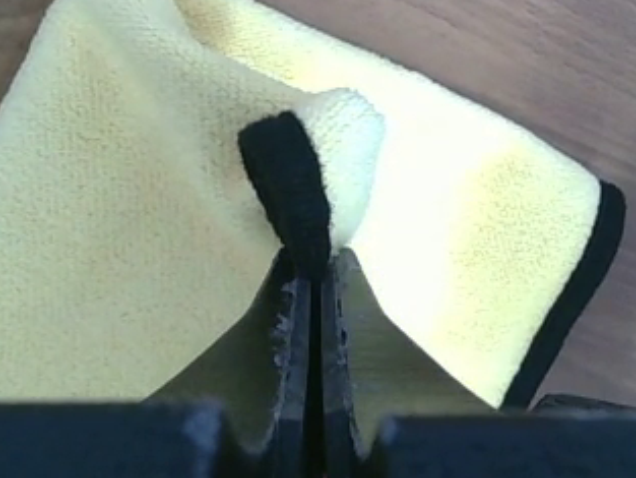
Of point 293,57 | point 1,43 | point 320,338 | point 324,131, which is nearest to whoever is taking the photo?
point 320,338

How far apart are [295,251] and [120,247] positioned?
3.02 inches

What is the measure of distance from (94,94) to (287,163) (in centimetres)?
6.7

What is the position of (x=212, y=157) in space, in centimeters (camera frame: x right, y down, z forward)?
(-2.4, -1.9, 18.2)

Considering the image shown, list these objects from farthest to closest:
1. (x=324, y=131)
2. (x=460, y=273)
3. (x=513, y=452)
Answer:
(x=460, y=273) > (x=324, y=131) > (x=513, y=452)

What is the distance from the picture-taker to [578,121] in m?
0.257

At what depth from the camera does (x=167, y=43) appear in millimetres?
183

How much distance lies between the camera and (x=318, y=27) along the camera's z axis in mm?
214

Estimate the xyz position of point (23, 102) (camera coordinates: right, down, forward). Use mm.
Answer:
(-70, -32, 184)

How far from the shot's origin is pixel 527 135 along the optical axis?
244mm

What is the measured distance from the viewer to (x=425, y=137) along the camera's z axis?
23.0 cm

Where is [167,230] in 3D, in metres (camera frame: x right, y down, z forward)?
(-0.038, -0.003, 0.200)

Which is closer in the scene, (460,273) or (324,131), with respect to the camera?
(324,131)

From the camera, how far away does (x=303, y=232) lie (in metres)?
0.140

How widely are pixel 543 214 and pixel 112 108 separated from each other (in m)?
0.139

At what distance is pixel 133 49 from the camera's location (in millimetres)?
184

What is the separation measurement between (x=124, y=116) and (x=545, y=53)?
13.4 centimetres

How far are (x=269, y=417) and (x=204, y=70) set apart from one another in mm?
122

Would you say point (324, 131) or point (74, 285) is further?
point (74, 285)

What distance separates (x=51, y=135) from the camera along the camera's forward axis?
189 mm

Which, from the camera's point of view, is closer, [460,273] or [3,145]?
[3,145]

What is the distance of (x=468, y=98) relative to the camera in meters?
0.238

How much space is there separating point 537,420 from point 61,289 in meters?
0.180
